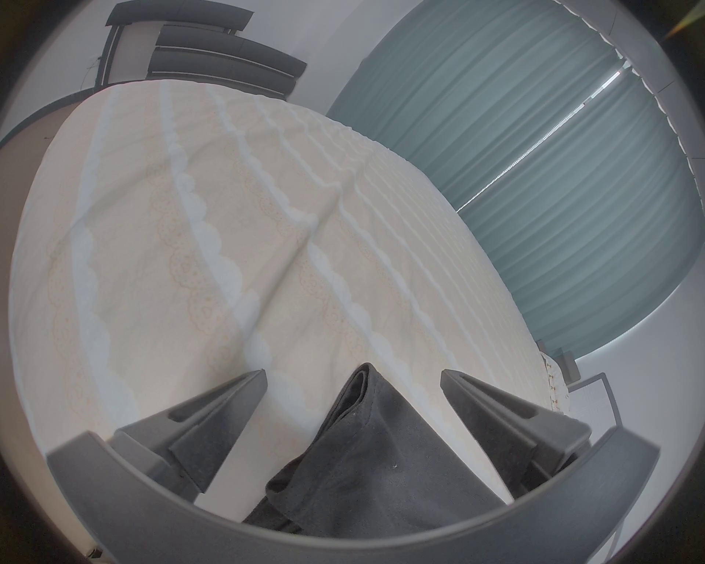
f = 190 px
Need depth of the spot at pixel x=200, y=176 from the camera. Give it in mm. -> 110 millimetres.
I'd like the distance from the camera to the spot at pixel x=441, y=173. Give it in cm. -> 125.5 centimetres.
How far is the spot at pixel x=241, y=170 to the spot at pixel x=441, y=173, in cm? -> 155.0 centimetres.
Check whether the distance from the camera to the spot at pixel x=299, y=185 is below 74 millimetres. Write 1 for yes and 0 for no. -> 0
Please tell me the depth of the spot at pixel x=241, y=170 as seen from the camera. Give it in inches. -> 5.5 inches.
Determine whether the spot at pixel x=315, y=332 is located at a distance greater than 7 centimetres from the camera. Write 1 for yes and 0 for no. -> 1
